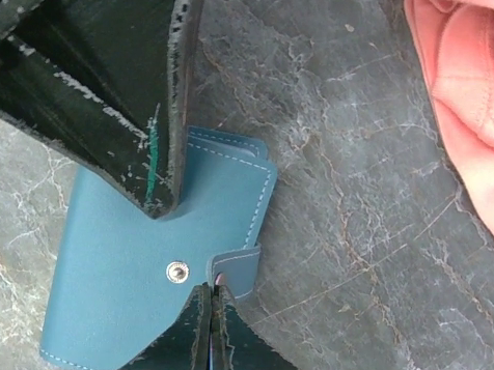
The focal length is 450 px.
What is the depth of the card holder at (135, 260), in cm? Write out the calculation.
Physical size ≈ 7.7 cm
Edges: (63, 233), (255, 273)
Size in the image = sqrt((255 - 63)^2 + (273 - 233)^2) = 196 px
Depth = focal length * physical size / size in the image = 450 * 7.7 / 196 = 17.7 cm
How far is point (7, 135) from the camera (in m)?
0.186
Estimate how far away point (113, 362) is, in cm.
18.1
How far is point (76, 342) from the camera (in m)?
0.180
